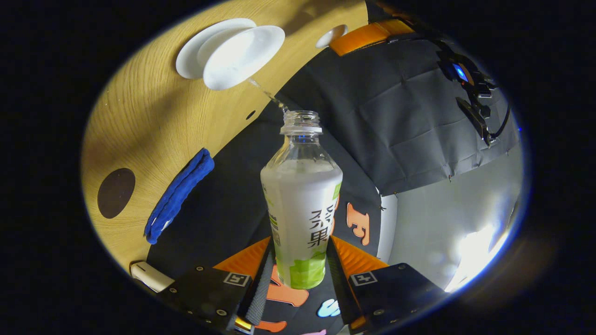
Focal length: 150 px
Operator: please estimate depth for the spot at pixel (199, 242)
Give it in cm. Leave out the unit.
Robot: 35.8
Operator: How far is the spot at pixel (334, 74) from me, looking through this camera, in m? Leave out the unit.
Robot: 0.690
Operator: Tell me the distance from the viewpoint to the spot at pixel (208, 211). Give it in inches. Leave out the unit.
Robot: 16.9
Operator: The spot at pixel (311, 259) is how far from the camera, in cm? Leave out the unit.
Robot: 10.9
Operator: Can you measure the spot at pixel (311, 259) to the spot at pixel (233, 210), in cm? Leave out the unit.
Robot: 45.5
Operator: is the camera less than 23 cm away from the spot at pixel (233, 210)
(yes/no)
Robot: no
